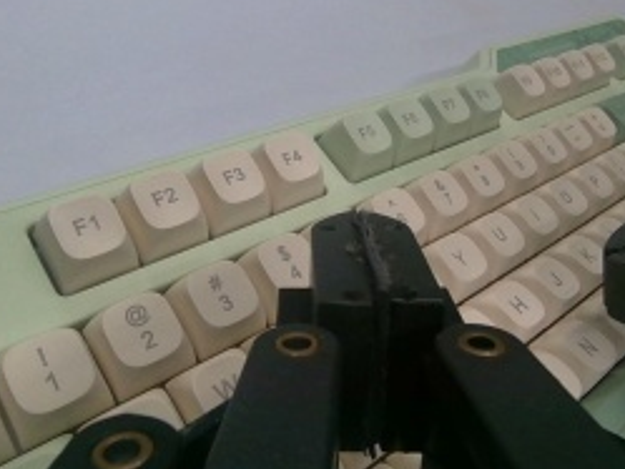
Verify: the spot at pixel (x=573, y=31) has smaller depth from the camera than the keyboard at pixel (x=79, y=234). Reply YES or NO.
NO.
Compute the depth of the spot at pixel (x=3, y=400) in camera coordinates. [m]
0.097 m.
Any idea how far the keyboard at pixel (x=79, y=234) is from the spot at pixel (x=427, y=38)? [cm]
23.3 cm.
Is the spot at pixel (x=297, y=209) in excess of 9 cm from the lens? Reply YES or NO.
YES.
